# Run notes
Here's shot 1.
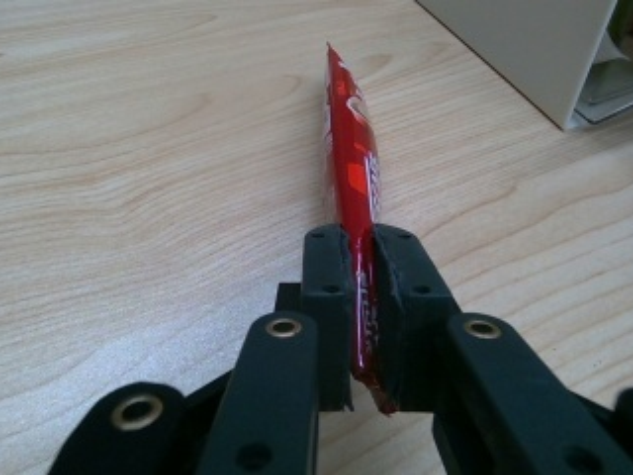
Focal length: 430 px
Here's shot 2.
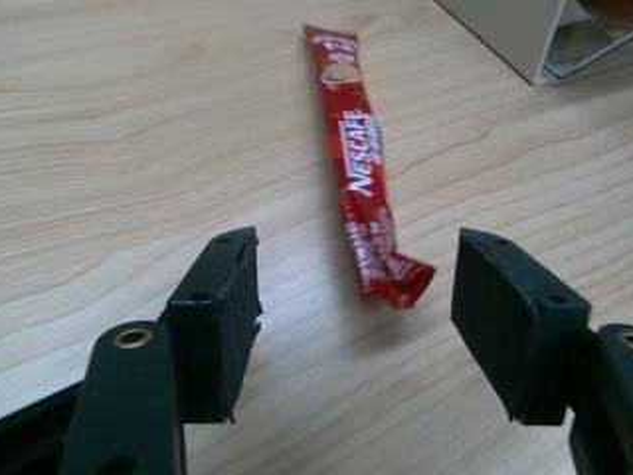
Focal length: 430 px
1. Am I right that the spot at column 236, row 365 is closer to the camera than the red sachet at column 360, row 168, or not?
yes
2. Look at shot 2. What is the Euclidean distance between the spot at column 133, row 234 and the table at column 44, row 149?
around 50 mm
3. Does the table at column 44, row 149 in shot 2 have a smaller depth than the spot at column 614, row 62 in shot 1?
yes
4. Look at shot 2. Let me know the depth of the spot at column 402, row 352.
around 123 mm
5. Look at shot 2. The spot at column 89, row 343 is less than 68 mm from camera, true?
no
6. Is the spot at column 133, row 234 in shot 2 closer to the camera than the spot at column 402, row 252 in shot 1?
no
